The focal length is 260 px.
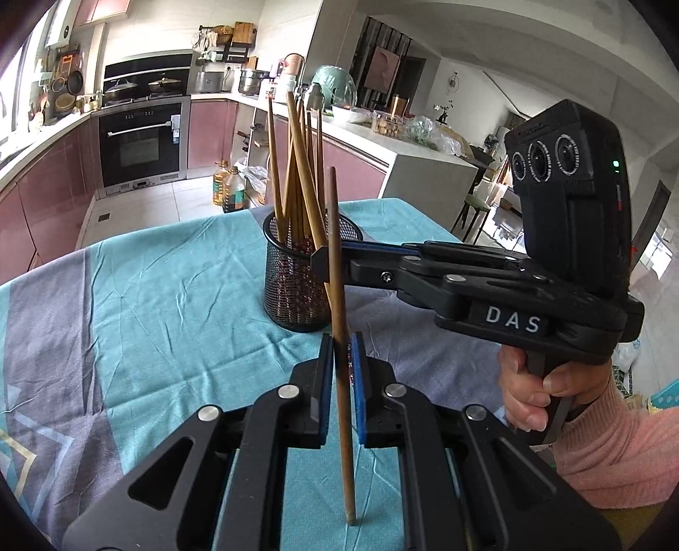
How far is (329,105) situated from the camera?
1.36m

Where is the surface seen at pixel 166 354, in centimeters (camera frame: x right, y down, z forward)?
(-15.8, 7.2, 18.9)

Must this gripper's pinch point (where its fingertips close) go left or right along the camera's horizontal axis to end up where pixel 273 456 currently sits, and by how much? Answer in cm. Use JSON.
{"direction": "left", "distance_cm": 1.6}

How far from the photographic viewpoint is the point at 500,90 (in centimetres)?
377.4

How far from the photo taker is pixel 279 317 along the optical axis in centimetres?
24.7

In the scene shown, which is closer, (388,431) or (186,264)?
(388,431)

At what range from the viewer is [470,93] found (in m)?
3.78

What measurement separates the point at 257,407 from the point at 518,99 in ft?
20.93

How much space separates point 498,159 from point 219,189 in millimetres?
6142

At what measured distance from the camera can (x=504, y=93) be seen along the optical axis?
3812mm

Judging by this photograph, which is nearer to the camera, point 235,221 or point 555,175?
point 555,175

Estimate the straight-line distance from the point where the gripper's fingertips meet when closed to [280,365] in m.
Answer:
0.11

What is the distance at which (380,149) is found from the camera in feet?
2.31

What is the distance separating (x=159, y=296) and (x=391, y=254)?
249 mm

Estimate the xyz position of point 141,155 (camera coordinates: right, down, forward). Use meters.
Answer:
(-1.643, -0.975, 1.508)

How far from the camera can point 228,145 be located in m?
1.89

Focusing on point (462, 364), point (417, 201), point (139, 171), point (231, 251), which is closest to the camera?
point (462, 364)

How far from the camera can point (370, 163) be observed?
0.76m

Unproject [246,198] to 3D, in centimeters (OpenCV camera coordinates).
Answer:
(-66.8, -53.5, 169.7)

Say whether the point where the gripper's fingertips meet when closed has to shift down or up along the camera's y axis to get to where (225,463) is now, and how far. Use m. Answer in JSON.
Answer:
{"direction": "down", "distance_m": 0.020}

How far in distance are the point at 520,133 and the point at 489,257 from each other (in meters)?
0.08

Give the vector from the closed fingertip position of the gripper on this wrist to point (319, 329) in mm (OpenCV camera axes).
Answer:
(-22, 20, 129)

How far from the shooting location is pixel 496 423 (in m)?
0.06

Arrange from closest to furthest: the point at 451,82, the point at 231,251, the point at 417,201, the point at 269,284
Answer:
1. the point at 269,284
2. the point at 231,251
3. the point at 417,201
4. the point at 451,82

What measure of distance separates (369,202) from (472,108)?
547.3cm

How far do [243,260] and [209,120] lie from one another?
213.5 cm

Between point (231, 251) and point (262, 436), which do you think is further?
point (231, 251)
